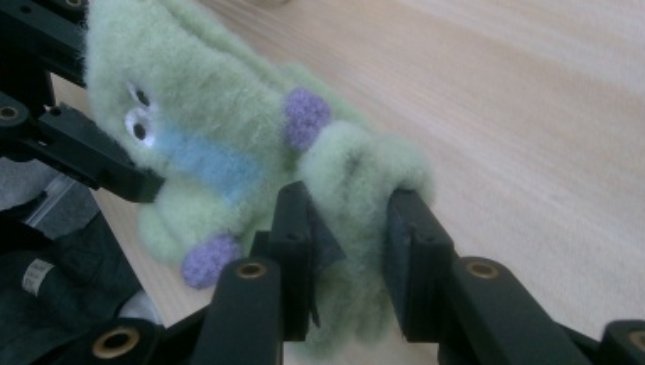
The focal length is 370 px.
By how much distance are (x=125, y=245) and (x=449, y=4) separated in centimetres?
20.1

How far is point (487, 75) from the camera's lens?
15.4 centimetres

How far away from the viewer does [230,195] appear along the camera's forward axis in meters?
0.090

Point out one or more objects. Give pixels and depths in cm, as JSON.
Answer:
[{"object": "plush toy", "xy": [206, 142], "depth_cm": 8.8}]

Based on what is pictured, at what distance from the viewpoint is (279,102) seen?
0.089 meters

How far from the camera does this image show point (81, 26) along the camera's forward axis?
5.40 inches

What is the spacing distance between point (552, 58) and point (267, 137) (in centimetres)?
12.6

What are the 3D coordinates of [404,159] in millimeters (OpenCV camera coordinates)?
(21, -6, 94)

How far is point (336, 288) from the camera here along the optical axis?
0.280 feet

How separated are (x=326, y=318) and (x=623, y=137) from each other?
0.118m

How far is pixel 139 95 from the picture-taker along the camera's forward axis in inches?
3.30

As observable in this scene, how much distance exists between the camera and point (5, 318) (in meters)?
0.273

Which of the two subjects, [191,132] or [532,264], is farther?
[532,264]

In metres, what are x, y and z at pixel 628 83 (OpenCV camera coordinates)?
(0.108, -0.035, 0.133)

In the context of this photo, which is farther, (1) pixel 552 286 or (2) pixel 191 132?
(1) pixel 552 286

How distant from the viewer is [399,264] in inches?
2.98

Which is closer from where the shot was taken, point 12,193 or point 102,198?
point 102,198

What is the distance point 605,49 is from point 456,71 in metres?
0.052
